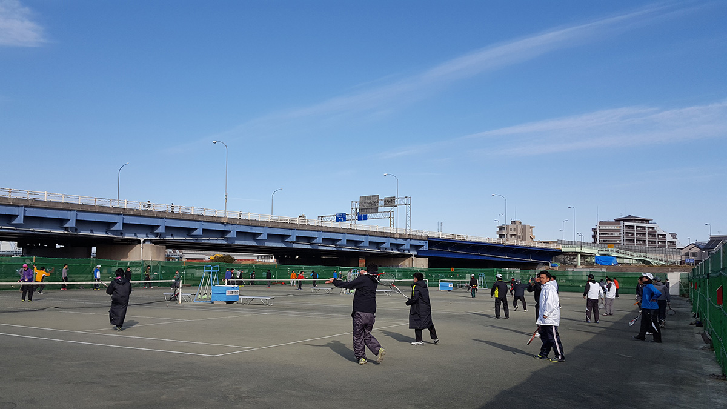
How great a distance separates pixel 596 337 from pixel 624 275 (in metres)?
36.6

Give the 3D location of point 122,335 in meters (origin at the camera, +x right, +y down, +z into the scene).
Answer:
(-5.92, 3.23, 14.51)

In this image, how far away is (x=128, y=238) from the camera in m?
58.4

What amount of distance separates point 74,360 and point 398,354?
6168 mm

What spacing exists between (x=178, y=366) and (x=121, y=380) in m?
1.45

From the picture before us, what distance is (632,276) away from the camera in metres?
49.6

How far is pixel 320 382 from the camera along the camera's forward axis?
29.9ft

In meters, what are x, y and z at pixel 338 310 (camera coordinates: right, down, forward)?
(-1.04, 4.48, 25.00)

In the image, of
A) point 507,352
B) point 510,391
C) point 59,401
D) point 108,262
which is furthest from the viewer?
point 108,262

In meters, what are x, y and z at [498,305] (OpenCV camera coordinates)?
(5.26, 3.93, 22.95)

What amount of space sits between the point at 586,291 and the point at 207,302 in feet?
56.0

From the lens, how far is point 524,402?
7969 millimetres

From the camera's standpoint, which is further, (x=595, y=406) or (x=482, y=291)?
(x=482, y=291)

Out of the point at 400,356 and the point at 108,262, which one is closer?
the point at 400,356

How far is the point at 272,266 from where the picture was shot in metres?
57.6

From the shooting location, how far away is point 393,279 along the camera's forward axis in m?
57.4

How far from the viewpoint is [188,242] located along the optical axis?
66.9 metres

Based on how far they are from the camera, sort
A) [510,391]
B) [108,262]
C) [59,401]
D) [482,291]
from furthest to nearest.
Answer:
[482,291] > [108,262] > [510,391] > [59,401]

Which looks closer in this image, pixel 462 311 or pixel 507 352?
pixel 507 352

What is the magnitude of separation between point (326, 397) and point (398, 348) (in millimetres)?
5611

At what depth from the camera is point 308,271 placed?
58656 millimetres

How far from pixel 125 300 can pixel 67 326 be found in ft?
7.59

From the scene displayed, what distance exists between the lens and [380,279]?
172 ft
